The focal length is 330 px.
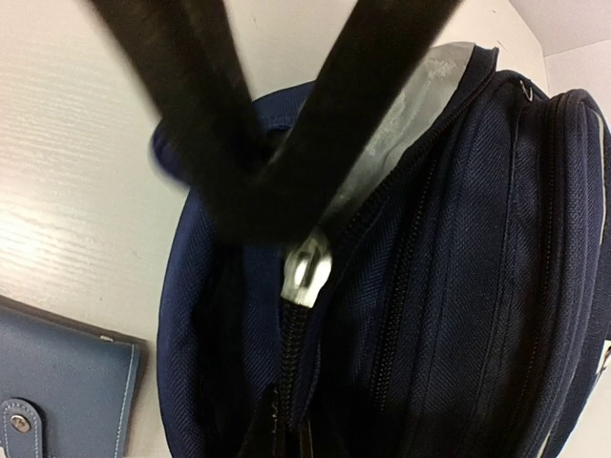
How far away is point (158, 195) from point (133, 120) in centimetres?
3.9

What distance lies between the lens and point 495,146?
0.317 feet

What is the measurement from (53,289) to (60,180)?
50 millimetres

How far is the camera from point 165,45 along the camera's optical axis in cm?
3.2

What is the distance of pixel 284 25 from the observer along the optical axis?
0.18 meters

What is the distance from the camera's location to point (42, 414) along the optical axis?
10.1cm

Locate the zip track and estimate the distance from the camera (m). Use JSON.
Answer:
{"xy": [291, 344], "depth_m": 0.070}

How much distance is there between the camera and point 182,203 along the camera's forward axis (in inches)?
6.03

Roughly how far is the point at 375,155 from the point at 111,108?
0.13 meters

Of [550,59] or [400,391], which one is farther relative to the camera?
[550,59]

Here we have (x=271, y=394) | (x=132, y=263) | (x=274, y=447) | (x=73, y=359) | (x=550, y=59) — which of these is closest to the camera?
(x=274, y=447)

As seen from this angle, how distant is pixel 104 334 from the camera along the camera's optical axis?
13.2 centimetres

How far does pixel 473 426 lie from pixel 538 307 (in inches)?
1.70

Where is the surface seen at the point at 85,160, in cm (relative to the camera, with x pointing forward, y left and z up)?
(12.9, 9.9, 3.2)

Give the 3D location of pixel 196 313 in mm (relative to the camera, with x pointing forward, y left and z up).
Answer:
(87, 29, -23)

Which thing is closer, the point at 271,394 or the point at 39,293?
the point at 271,394

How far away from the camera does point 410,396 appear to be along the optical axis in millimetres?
83

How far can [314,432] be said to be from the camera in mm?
66
